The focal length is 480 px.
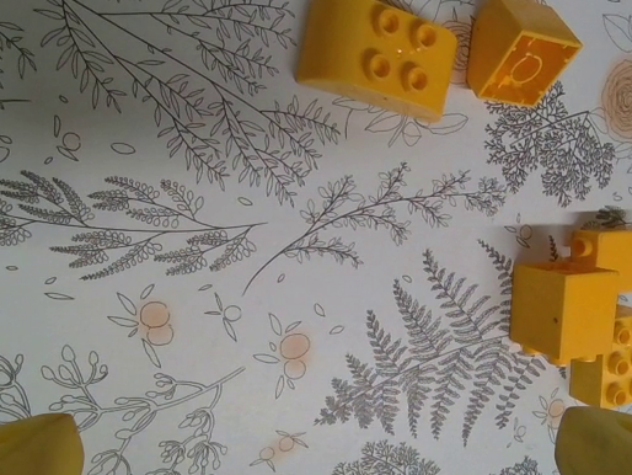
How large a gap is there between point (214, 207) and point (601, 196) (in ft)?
0.649

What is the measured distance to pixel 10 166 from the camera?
15.7 cm

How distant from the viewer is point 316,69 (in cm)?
17.9

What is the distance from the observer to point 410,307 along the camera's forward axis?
21.6 centimetres

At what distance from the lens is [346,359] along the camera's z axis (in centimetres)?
20.7

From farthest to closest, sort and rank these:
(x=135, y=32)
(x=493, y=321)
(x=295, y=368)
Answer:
(x=493, y=321) > (x=295, y=368) > (x=135, y=32)

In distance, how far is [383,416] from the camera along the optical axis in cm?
21.7

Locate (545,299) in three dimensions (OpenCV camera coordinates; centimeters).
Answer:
(10.3, 2.8, 21.5)

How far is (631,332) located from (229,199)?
0.669ft

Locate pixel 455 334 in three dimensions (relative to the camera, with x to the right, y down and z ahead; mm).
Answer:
(66, 46, 226)

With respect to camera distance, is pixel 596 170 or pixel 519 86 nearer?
pixel 519 86

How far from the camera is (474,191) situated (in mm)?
221

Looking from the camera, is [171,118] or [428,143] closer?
[171,118]

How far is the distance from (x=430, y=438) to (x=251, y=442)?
0.292 feet

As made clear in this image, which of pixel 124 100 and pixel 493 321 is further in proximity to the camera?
pixel 493 321

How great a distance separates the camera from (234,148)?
182 mm

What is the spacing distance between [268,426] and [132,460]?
5.5 cm

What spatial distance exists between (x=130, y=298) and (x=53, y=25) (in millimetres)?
96

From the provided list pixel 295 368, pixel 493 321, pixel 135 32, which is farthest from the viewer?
pixel 493 321

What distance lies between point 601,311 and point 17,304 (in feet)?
0.777

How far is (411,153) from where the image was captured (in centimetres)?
20.8

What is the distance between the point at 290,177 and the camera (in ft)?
0.627

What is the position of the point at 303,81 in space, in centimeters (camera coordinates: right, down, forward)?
(-0.5, -5.9, 18.6)
